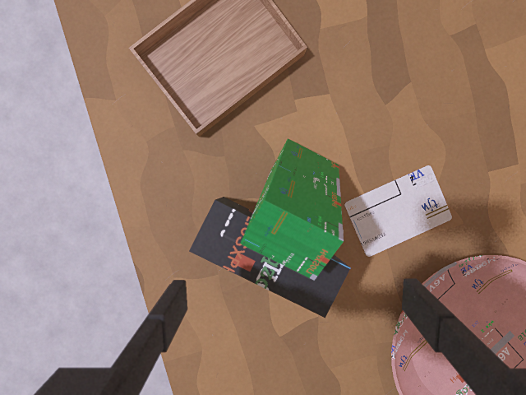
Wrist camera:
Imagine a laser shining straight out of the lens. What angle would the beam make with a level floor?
roughly 87 deg
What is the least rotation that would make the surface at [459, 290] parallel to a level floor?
roughly 0 deg
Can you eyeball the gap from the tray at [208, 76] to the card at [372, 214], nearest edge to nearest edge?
roughly 4.9 inches
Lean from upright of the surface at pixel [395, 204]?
roughly 90 deg
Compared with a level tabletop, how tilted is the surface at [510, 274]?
roughly 33 deg
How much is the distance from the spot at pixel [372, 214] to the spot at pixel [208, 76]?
roughly 7.5 inches
